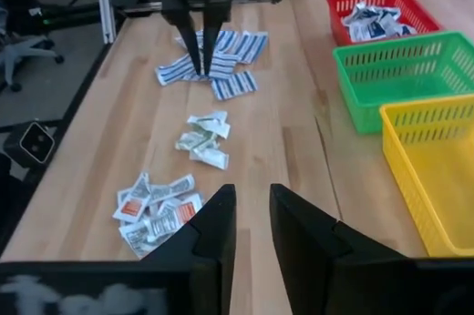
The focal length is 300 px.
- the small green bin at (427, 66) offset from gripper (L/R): right 9.6 in
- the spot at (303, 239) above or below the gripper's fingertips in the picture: below
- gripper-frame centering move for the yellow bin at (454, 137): right 8.9 in / down 1.6 in
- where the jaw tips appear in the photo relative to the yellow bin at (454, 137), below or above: below
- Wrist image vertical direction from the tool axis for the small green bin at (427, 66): up
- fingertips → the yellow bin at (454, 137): 12.0 in
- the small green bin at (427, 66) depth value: 15.0 in
